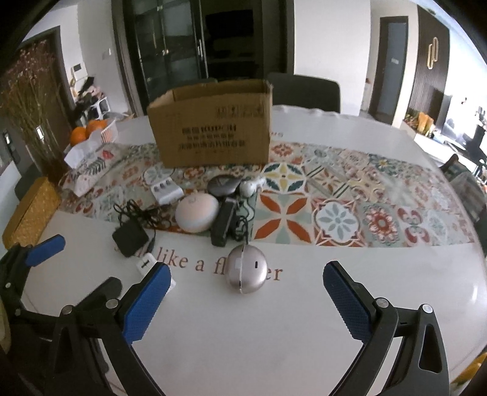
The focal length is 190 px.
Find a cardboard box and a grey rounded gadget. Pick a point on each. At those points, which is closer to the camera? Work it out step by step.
Cardboard box: pixel (212, 122), depth ≈ 29.9 cm
Grey rounded gadget: pixel (246, 266), depth ≈ 21.0 cm
Depths: 21.0 < 29.9
Answer: grey rounded gadget
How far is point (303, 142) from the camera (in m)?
0.445
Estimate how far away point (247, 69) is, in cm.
241.4
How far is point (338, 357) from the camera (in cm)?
15.0
